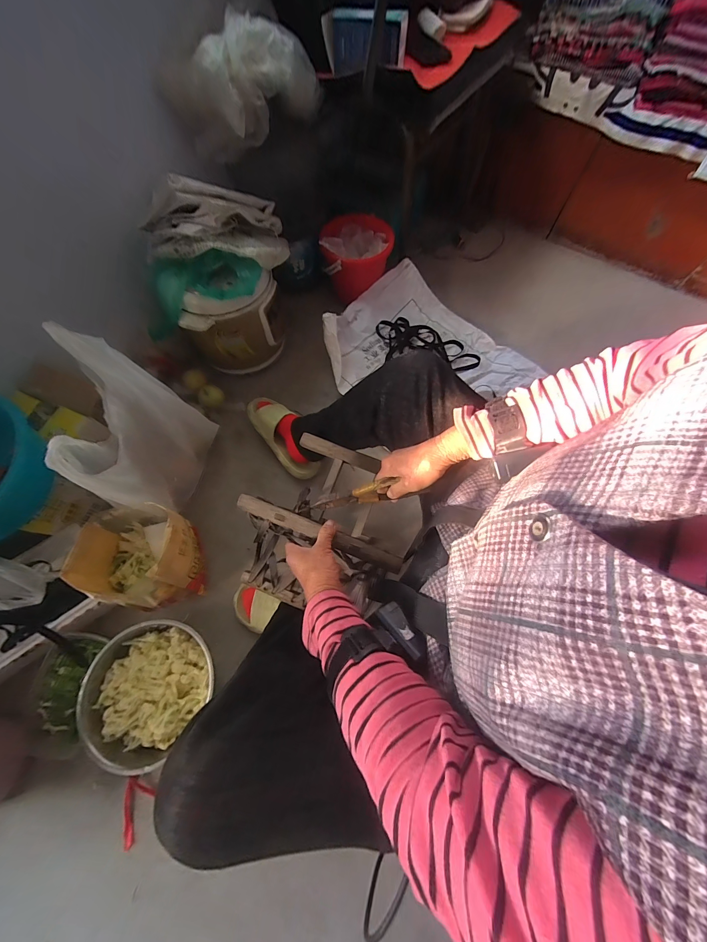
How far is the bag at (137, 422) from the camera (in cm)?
66.2
